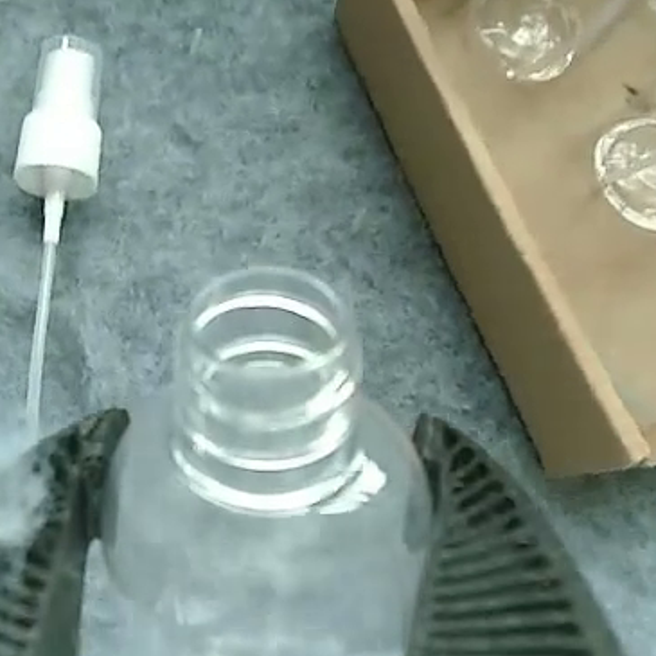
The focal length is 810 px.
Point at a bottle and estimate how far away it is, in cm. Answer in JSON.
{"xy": [268, 507], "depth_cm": 9.8}
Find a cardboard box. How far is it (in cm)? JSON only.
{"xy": [624, 333], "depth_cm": 23.4}
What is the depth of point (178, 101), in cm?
24.4
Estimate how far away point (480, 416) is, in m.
0.225
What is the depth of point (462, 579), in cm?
8.9
